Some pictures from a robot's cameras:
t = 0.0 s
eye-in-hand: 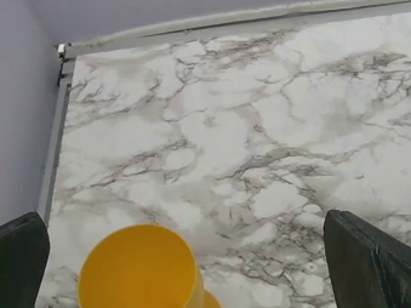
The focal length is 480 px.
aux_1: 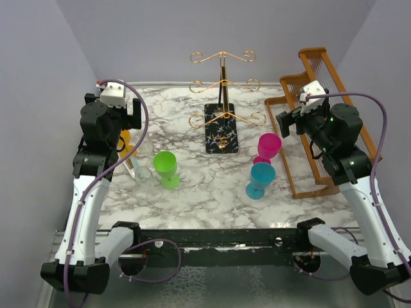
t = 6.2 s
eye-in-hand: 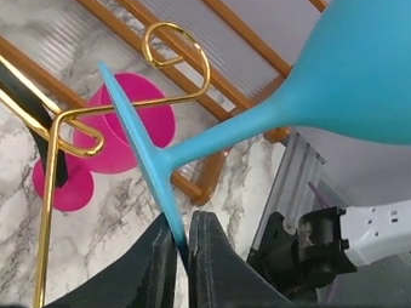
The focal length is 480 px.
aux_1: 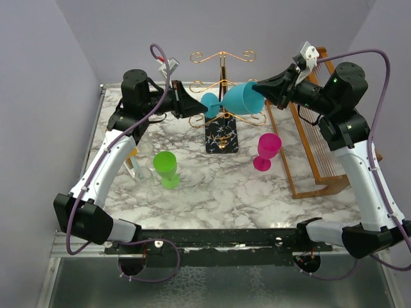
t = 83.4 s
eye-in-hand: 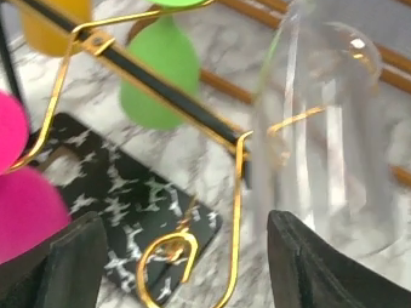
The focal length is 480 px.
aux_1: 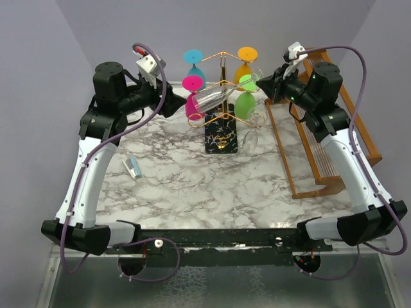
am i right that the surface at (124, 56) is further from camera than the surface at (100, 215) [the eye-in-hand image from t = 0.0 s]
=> Yes.
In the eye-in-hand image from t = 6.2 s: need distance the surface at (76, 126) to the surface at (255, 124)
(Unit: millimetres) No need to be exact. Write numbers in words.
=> One hundred twenty-two millimetres.
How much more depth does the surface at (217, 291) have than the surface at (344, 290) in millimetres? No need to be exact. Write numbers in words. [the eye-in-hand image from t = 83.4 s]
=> Four hundred sixty-four millimetres.
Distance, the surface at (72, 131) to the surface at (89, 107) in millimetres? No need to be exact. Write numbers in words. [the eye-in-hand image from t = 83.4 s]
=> Sixty-one millimetres.
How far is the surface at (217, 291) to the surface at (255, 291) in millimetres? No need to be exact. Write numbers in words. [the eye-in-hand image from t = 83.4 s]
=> Forty-five millimetres.
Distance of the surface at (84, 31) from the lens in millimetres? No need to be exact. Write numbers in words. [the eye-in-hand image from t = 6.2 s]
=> Six hundred seventy-six millimetres.
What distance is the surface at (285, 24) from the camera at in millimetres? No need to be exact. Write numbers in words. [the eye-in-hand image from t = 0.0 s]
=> Six hundred forty-three millimetres.
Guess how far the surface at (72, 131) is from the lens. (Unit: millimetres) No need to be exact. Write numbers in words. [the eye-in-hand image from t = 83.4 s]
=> Six hundred fifteen millimetres.
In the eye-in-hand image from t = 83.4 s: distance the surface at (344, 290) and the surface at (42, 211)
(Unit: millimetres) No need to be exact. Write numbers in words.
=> Three hundred twenty-four millimetres.
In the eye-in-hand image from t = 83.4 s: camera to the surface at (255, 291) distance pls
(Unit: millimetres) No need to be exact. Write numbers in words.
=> Five hundred fifty-four millimetres.
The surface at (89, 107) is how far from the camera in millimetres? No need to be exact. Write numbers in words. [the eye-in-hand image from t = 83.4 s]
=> Six hundred sixty-three millimetres.
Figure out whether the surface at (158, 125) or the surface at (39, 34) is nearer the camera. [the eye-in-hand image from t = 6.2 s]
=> The surface at (158, 125).
